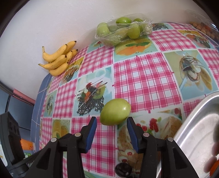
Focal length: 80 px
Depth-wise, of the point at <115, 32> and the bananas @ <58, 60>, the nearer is the point at <115, 32>.
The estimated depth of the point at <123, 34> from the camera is 193 millimeters.
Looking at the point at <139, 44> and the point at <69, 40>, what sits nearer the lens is the point at <139, 44>.
